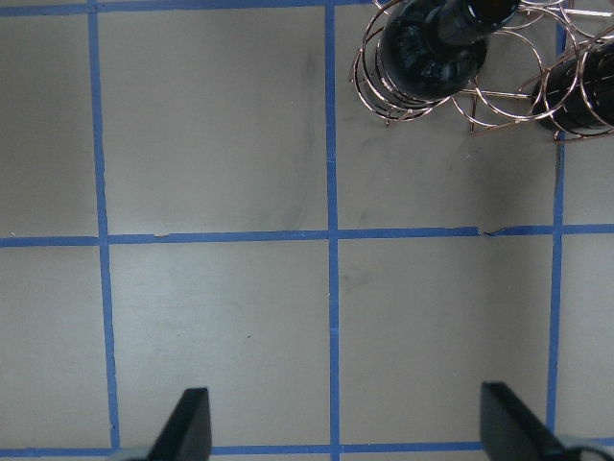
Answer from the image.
how far left or right do the fingers have to go to be in line with the bottle near (434, 38)
Measure in millimeters.
=> right: 62mm
In the gripper's own coordinates, how far up or down is the bottle near (434, 38) from its approach axis? Measure in millimeters.
=> up: 162mm
Along the approach axis only, how far from the fingertips to the bottle near (434, 38)? Measure in millimeters.
=> 118mm
